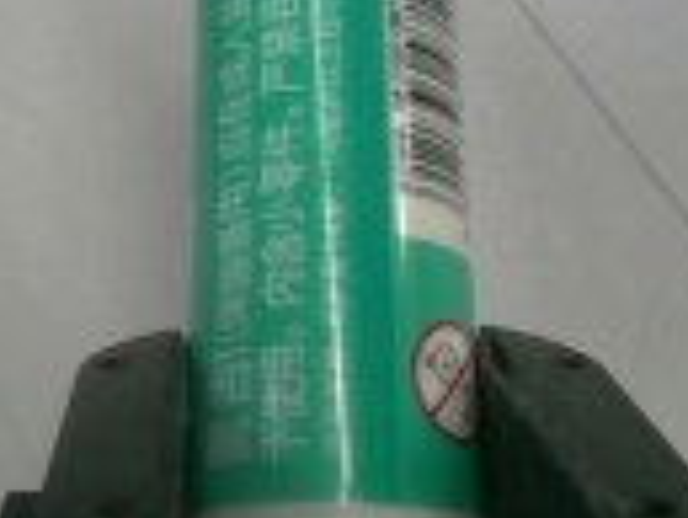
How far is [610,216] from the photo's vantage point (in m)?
0.158

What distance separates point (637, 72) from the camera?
0.542 ft

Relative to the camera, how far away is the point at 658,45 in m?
0.167

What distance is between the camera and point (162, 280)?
159 millimetres

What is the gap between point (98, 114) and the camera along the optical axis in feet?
0.553

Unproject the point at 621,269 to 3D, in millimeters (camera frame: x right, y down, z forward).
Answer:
(36, 2, 156)

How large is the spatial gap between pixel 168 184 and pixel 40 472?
0.044 meters

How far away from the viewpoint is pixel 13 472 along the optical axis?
15.1 centimetres

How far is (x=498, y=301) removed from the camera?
15.5 centimetres

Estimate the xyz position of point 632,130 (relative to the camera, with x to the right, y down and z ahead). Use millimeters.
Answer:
(38, -17, 162)

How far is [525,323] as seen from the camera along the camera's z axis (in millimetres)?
154
